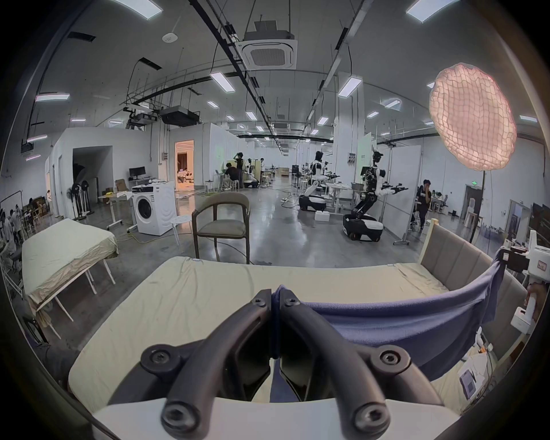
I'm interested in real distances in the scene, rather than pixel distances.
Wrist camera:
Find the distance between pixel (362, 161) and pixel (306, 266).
11 feet.
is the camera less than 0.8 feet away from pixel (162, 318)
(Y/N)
N.
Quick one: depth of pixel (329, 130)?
22 feet.
